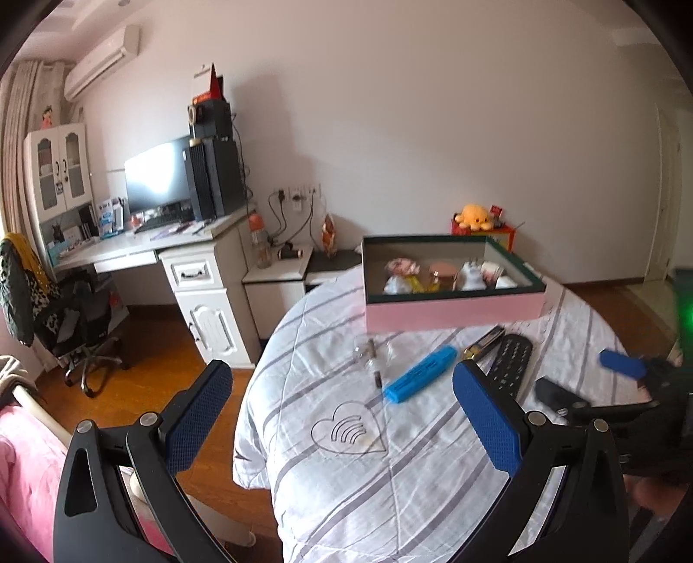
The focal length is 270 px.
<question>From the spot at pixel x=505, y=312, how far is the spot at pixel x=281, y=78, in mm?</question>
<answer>Roughly 1440 millimetres.</answer>
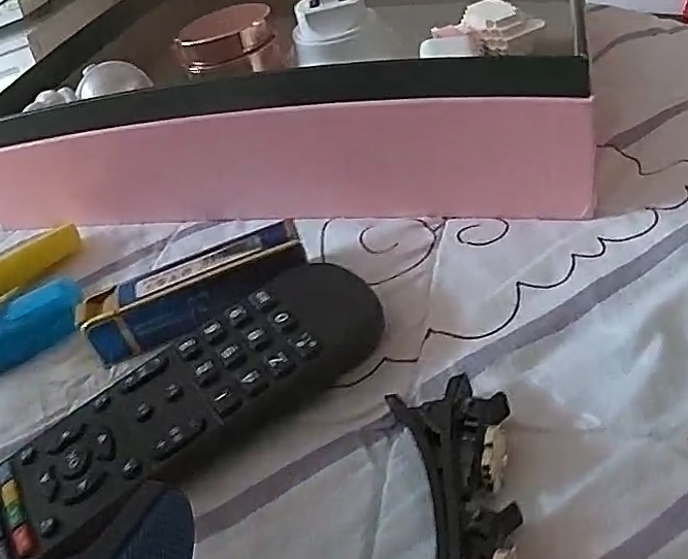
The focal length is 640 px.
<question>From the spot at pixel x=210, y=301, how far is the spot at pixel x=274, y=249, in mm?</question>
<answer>Roughly 26 millimetres.</answer>
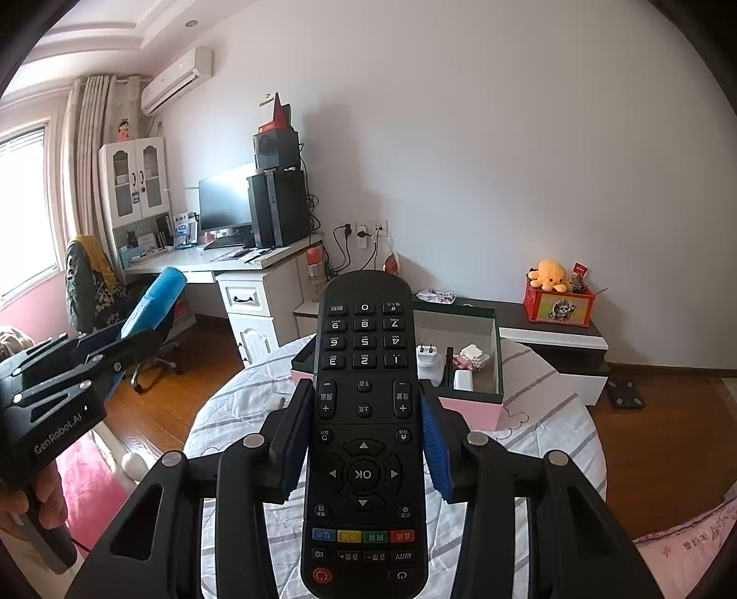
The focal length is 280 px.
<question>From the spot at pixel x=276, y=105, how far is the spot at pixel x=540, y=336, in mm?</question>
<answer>Roughly 1572 millimetres.</answer>
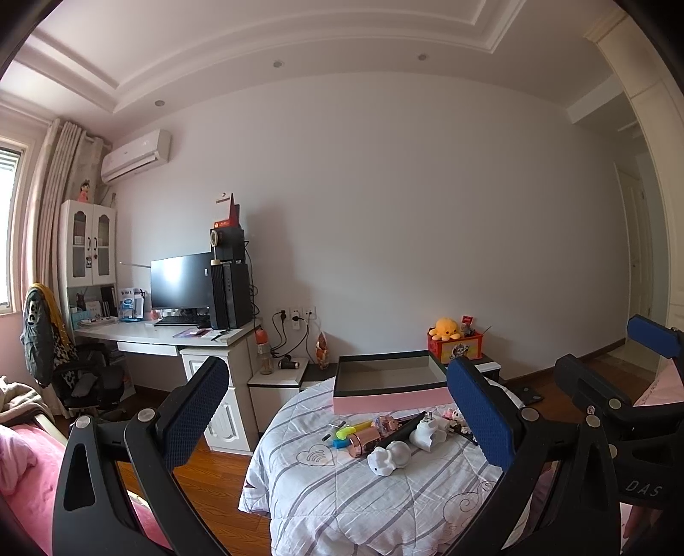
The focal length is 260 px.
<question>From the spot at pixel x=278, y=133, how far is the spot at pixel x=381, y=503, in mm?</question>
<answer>Roughly 2005 millimetres.</answer>
